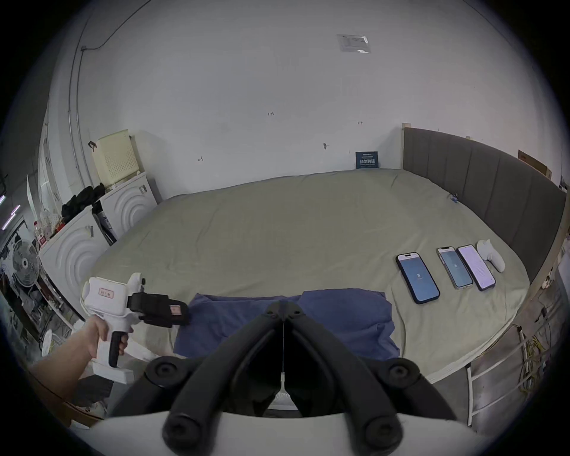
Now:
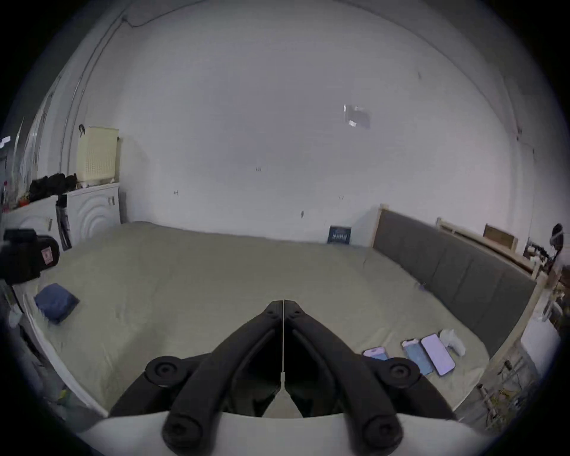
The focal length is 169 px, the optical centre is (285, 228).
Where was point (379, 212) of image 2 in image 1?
[402, 132]
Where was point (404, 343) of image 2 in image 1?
[440, 250]
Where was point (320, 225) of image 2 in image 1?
[345, 153]
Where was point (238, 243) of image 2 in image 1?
[268, 186]
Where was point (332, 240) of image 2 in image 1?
[360, 165]
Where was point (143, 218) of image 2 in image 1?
[175, 193]
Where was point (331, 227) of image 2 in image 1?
[357, 153]
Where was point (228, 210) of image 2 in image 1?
[252, 159]
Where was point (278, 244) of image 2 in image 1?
[306, 178]
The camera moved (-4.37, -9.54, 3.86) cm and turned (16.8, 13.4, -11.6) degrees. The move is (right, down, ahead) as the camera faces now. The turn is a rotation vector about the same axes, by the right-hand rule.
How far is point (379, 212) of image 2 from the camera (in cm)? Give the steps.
Same point in image 1: (402, 132)
Lens distortion: too large to triangulate
Depth by eye ≈ 114.0 cm
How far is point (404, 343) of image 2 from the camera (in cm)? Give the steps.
Same point in image 1: (440, 250)
Lens distortion: too large to triangulate
Depth by eye ≈ 34.5 cm
